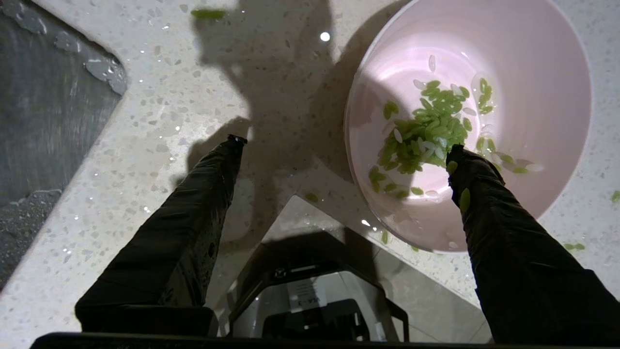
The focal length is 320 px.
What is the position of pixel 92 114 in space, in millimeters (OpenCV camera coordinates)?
(-111, -34, 159)

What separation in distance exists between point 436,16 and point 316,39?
0.204 ft

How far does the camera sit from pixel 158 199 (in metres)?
0.174

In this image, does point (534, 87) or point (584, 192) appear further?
point (584, 192)

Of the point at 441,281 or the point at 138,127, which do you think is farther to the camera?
the point at 441,281

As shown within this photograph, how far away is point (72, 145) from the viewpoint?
0.160 meters

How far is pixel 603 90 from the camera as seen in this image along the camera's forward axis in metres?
0.221

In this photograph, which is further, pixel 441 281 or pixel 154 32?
pixel 441 281

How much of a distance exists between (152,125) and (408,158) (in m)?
0.138

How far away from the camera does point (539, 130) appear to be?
0.162 m

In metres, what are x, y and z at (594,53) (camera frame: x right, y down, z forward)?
(0.193, -0.087, 0.214)

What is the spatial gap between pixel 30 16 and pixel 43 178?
0.251ft

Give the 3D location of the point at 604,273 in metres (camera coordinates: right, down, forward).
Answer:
(0.236, 0.074, 0.252)

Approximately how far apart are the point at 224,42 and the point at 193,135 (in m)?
0.052

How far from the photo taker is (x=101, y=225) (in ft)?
0.559

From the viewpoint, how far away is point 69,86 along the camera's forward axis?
0.155 m

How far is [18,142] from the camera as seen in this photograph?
155mm

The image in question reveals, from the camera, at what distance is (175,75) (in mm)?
164

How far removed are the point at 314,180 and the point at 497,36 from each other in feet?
0.400

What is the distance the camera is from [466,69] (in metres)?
0.172

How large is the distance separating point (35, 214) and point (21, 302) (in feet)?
0.163
